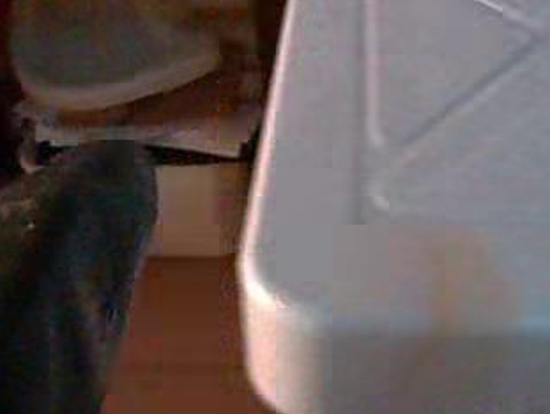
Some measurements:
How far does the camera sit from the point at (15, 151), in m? 1.220 m.
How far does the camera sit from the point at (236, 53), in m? 1.030 m.
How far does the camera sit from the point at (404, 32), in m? 0.275 m.
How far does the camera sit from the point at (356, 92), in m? 0.248 m.
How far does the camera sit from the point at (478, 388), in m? 0.183 m.
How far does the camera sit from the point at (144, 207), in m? 0.097 m.
